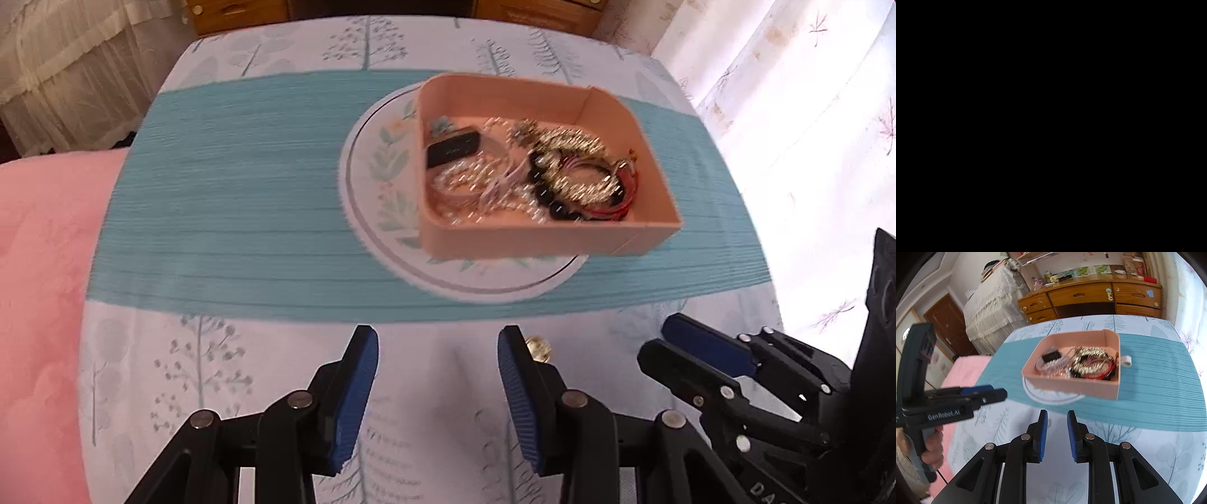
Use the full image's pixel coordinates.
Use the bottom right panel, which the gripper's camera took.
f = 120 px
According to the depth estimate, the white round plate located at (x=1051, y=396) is 22.6 centimetres from the camera.
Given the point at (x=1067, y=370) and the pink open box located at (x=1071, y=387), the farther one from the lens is the point at (x=1067, y=370).
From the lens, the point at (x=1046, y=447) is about 17.4 centimetres away.
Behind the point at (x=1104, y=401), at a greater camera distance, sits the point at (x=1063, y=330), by 16.5 centimetres.
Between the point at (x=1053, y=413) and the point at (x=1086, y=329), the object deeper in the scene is the point at (x=1086, y=329).
